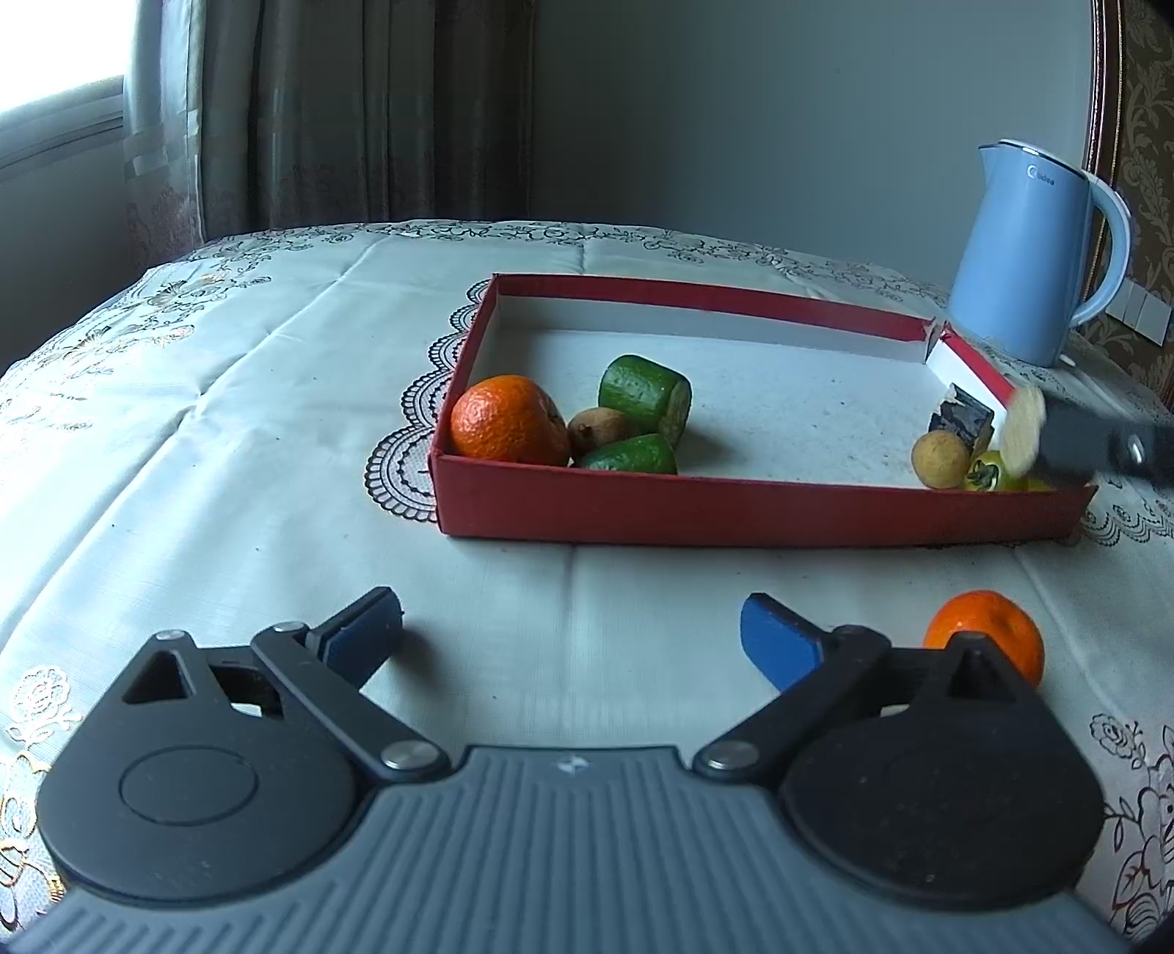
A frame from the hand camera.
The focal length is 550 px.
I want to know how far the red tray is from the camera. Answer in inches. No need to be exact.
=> ~11 inches
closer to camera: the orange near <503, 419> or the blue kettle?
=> The orange
